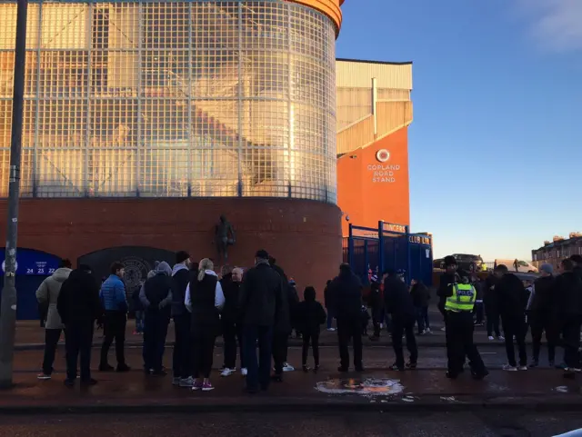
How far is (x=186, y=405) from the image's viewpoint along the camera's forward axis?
287 inches

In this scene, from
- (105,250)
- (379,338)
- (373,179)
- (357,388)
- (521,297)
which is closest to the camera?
(357,388)

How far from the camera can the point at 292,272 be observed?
67.1ft

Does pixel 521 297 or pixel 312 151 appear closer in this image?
pixel 521 297

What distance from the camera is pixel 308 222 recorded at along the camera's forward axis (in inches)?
816

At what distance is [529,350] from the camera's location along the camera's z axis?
13.3 m

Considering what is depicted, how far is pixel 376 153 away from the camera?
39844mm

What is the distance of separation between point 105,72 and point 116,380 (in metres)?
14.6

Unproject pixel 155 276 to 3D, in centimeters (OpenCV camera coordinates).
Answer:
(-223, 96, 951)

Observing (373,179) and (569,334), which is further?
(373,179)

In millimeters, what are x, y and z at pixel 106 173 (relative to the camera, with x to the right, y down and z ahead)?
(-6560, -1587, 20516)

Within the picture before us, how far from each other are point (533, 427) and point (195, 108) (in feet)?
54.6

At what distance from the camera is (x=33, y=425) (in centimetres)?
671

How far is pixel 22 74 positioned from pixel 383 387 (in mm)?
7203

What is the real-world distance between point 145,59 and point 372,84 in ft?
71.7

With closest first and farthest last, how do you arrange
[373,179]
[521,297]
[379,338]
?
[521,297], [379,338], [373,179]

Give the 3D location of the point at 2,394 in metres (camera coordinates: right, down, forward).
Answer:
(-3.99, 2.44, 7.95)

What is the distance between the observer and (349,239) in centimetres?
2558

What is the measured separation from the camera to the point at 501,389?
26.9 feet

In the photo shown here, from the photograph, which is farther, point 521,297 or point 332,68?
point 332,68

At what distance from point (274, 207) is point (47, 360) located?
11852 millimetres

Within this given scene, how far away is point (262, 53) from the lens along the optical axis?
20641 mm

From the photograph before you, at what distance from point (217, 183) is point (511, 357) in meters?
13.0
